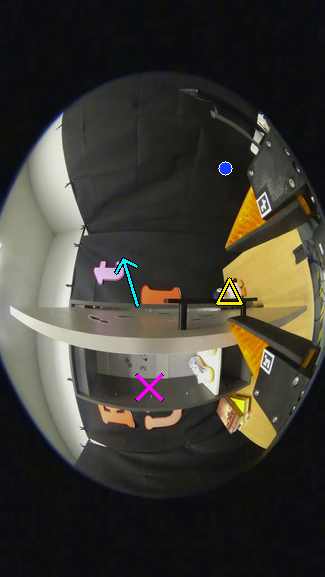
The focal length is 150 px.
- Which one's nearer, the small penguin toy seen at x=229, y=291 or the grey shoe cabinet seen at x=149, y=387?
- The grey shoe cabinet is closer.
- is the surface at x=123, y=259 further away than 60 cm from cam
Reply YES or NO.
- YES.
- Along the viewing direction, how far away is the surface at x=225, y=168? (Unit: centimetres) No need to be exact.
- Its depth is about 60 cm.
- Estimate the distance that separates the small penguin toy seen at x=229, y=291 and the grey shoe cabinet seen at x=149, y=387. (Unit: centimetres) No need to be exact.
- About 67 cm.
